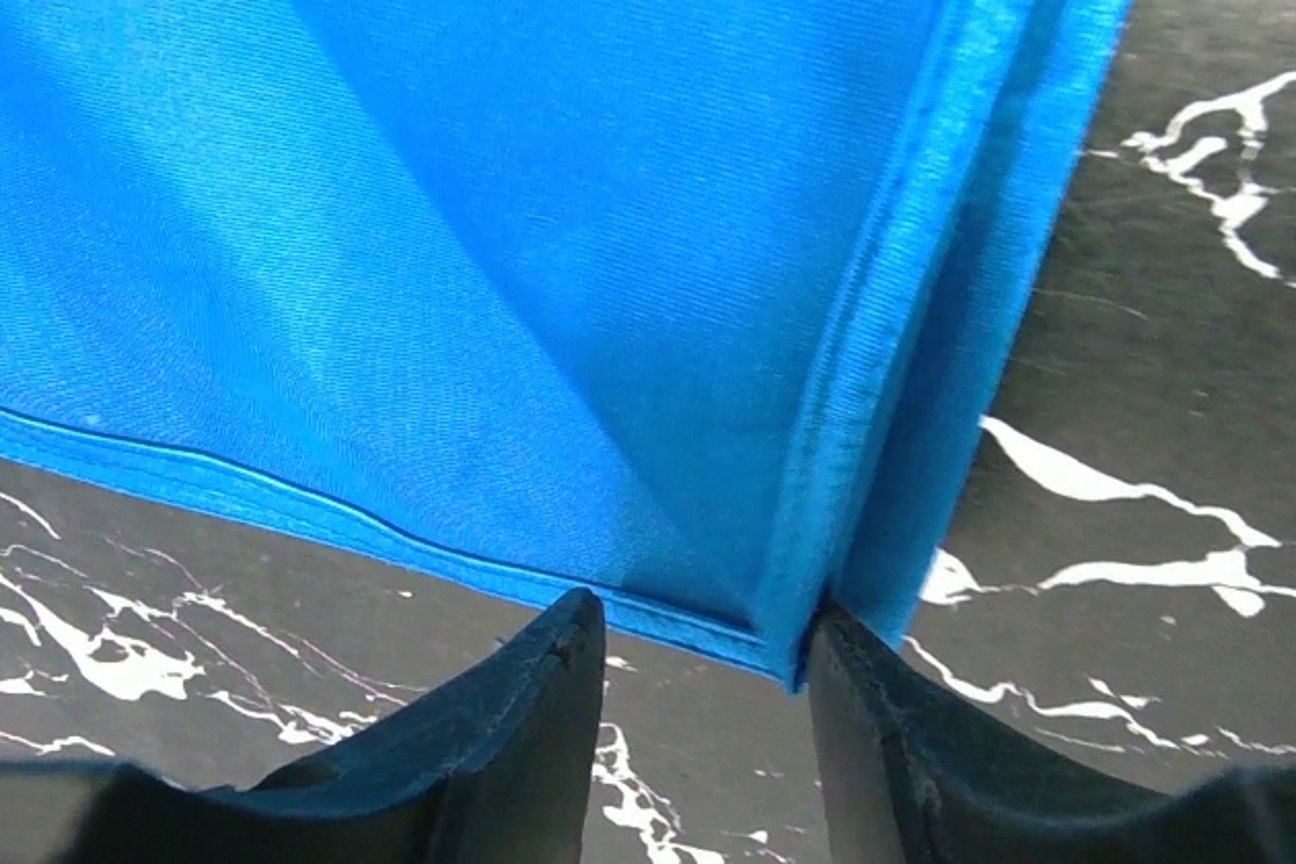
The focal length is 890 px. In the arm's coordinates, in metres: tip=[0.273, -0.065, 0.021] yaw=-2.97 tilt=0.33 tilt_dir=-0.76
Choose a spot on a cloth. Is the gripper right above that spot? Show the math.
Cloth: at (511, 293)
Where the gripper would land: (707, 592)
Gap right in the image ≈ -0.028 m
Gap up in the image ≈ 0.051 m
Image right, in the arm's axes = (cos(yaw), sin(yaw)) = (cos(-2.97), sin(-2.97)) = (-0.985, -0.171)
Image up, in the arm's axes = (-sin(yaw), cos(yaw)) = (0.171, -0.985)
Move = gap right * image right + gap up * image up = -0.028 * (-0.985, -0.171) + 0.051 * (0.171, -0.985) = (0.036, -0.045) m
Target = tip + move = (0.273, -0.065) + (0.036, -0.045) = (0.309, -0.110) m
Distance to move = sqrt(0.036^2 + (-0.045)^2) = 0.058 m
Lined up (within 0.02 m)? 0.058 >= 0.02, so no
